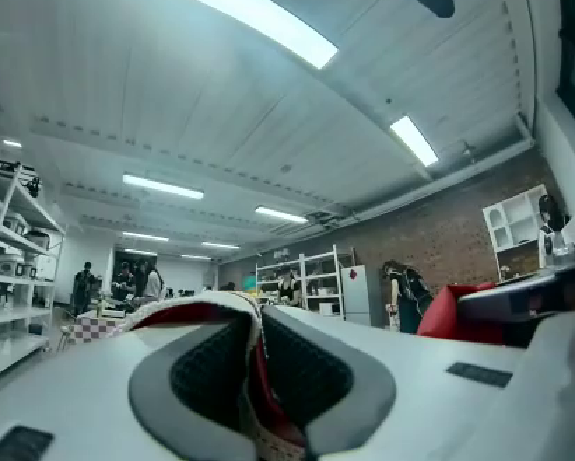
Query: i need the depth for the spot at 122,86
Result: roughly 4.4 feet
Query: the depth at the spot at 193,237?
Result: roughly 16.9 feet
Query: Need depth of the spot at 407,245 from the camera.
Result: roughly 12.6 feet
